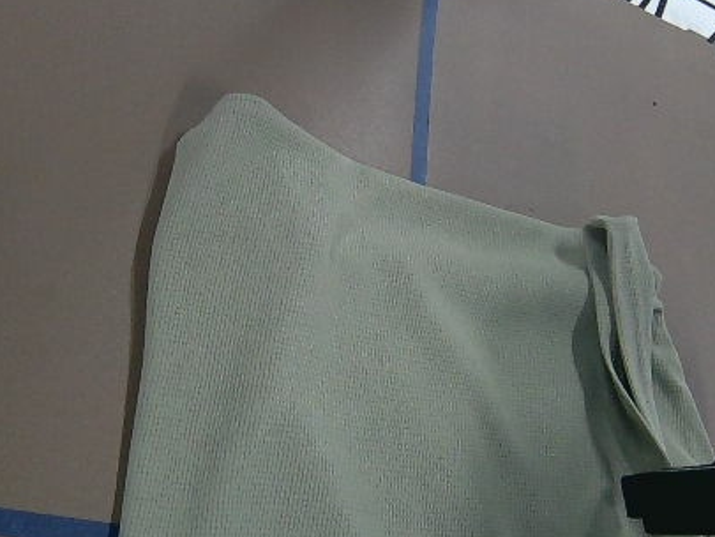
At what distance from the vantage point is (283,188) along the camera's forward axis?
39.9 centimetres

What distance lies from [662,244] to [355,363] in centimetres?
24.8

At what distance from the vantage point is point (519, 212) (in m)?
0.478

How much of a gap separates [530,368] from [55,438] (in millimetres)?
247

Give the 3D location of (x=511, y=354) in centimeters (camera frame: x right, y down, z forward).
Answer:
(8.2, 4.6, 44.0)

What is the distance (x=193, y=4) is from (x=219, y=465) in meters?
0.226

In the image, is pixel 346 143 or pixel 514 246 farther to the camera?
pixel 514 246

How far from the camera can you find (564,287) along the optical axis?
47.5 cm

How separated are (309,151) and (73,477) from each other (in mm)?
191

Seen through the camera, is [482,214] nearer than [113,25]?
No

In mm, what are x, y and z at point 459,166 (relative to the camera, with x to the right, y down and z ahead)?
(58, -57, 465)

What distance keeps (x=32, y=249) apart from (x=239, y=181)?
0.100m

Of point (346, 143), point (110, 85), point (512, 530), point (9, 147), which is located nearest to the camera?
point (9, 147)

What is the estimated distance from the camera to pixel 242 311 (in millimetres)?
371

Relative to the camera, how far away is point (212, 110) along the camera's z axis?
39.5cm

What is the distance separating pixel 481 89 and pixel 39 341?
295 mm

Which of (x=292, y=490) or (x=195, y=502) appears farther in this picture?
(x=292, y=490)

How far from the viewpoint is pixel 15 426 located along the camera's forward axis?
0.308 m

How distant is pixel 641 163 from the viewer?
546mm

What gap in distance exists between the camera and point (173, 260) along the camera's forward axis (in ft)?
1.186

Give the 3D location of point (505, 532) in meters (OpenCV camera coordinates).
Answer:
(0.072, 0.128, 0.402)

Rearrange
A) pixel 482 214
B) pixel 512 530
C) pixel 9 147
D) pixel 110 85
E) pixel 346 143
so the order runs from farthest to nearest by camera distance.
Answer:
pixel 482 214
pixel 346 143
pixel 512 530
pixel 110 85
pixel 9 147

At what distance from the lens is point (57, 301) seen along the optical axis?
0.331m
